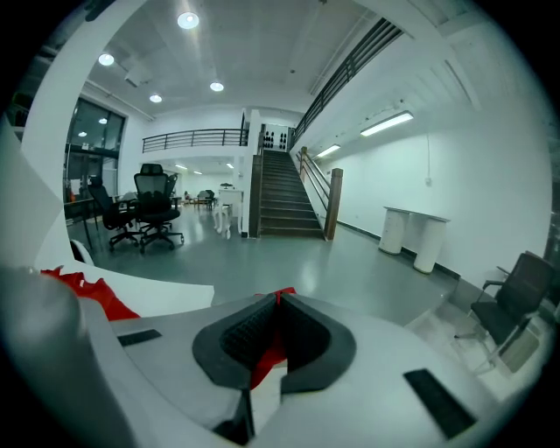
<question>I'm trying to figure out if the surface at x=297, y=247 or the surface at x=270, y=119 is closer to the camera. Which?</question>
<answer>the surface at x=297, y=247</answer>
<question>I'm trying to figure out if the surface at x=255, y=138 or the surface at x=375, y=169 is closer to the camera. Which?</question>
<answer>the surface at x=255, y=138</answer>
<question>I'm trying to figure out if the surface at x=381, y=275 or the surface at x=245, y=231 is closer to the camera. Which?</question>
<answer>the surface at x=381, y=275</answer>
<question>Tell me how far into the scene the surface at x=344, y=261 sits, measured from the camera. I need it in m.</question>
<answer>1.60 metres</answer>
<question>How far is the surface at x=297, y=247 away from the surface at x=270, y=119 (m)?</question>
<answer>6.85 metres</answer>
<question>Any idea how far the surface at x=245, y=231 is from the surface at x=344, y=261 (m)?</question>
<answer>1.55 metres</answer>
